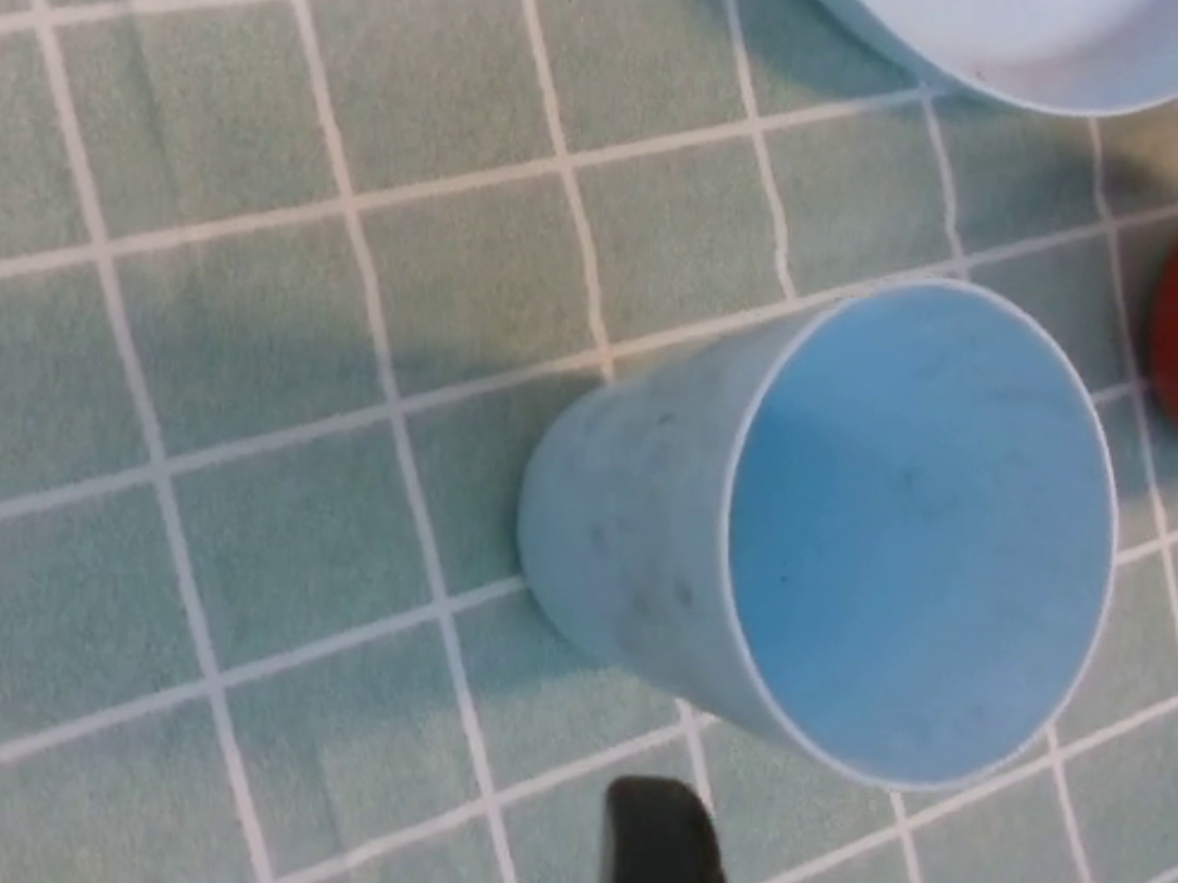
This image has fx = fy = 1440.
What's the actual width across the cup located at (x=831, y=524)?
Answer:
~0.093m
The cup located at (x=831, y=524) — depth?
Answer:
~0.281m
